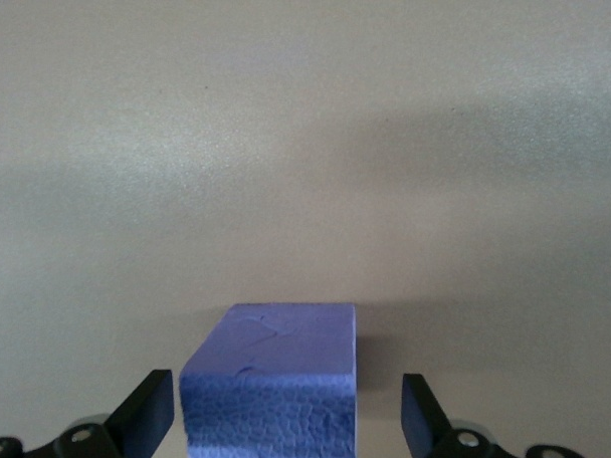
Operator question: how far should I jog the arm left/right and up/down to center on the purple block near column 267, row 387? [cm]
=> 0 cm left, 2 cm up
